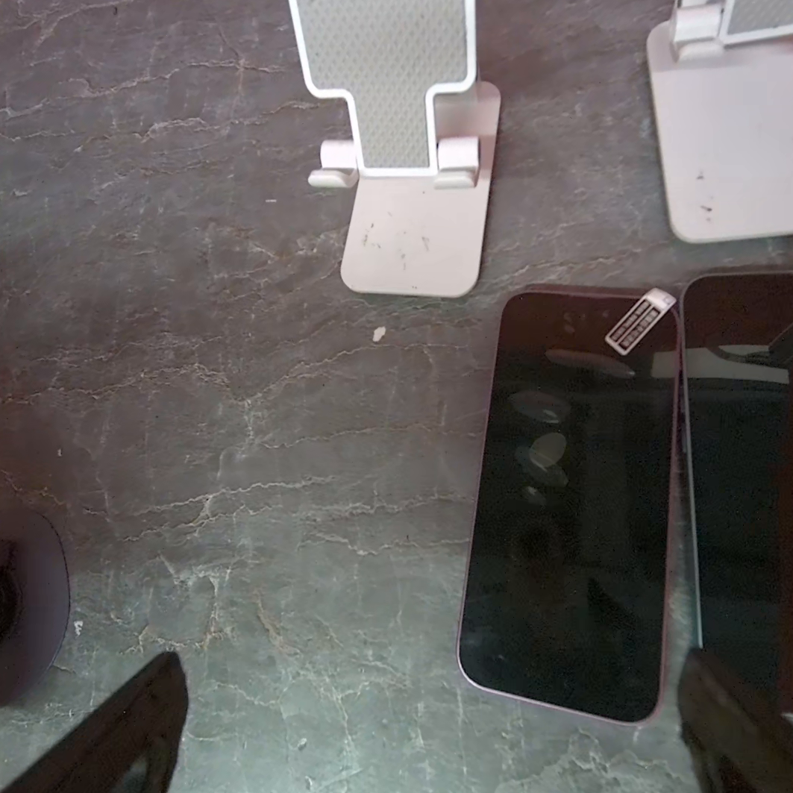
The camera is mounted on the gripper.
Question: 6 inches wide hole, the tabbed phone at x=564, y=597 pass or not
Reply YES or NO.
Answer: YES

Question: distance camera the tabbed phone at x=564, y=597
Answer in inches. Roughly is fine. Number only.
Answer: 7

